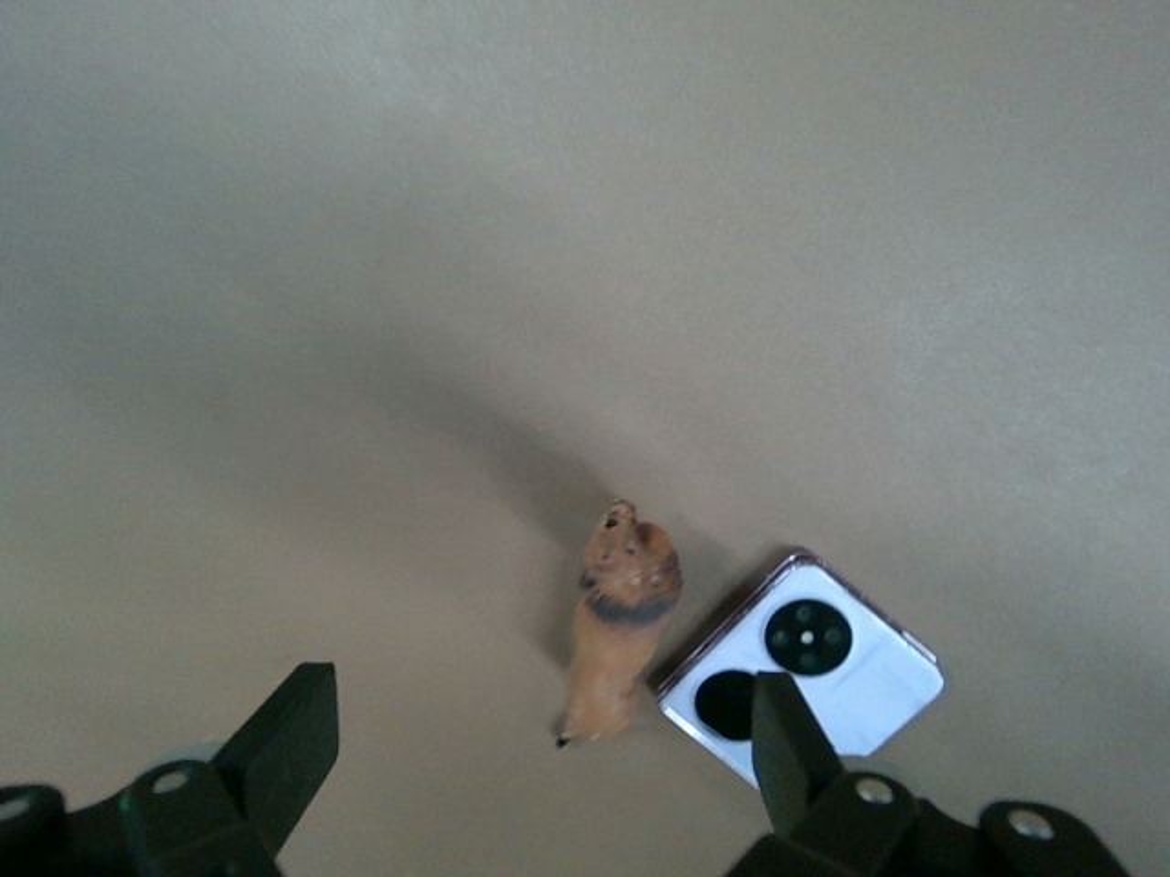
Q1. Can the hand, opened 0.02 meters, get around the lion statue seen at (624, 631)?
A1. no

